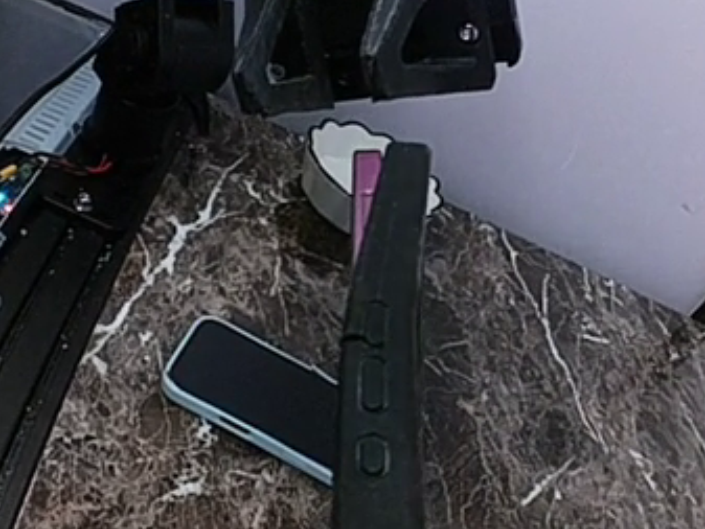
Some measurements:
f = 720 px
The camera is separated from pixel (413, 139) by 786 mm.
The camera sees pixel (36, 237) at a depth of 454 mm.
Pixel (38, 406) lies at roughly 372 mm from the camera.
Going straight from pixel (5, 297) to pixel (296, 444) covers 200 mm.
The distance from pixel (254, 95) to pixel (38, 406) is 255 mm.
